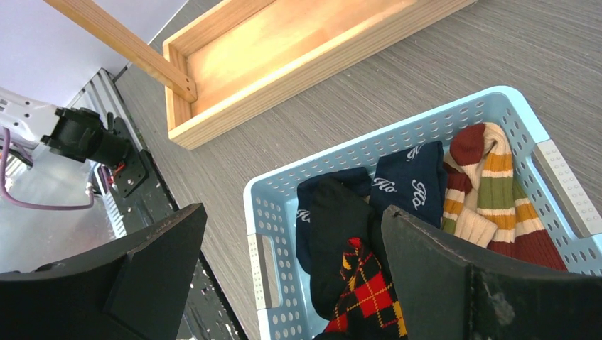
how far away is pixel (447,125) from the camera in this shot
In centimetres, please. It's 32.3 cm away.
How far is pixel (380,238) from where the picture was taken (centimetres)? 30.9 cm from the camera.
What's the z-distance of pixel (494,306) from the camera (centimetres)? About 6.6 cm from the camera.
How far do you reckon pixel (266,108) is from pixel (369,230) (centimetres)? It comes to 27.5 cm.
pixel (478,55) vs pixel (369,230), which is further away Pixel (478,55) is farther.
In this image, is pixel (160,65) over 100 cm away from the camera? no
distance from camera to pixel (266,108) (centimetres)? About 49.9 cm.
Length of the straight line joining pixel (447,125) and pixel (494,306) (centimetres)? Around 29.1 cm.
